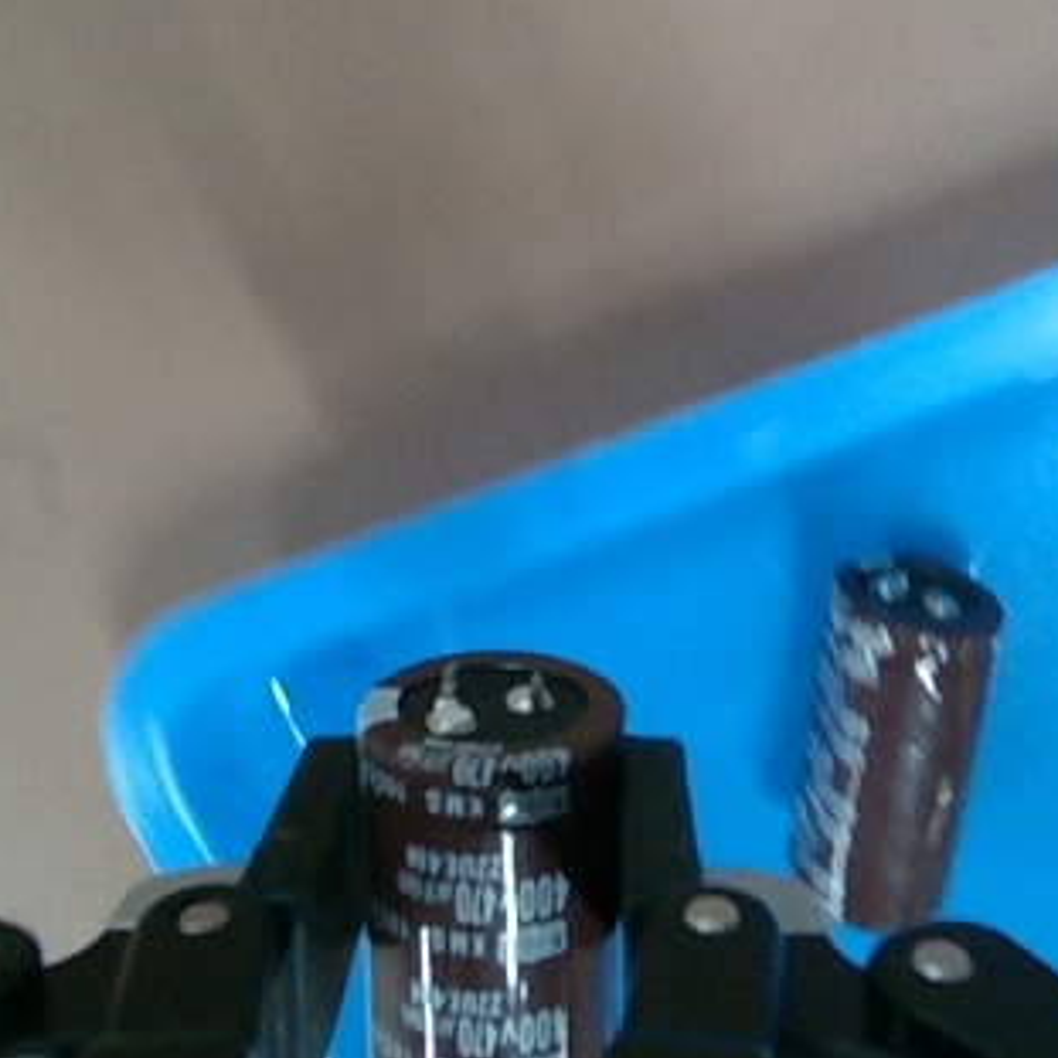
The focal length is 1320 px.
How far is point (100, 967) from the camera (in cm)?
11.7
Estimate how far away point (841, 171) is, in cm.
22.7
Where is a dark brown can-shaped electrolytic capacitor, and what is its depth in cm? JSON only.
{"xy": [913, 637], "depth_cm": 21.4}
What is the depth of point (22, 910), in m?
0.31
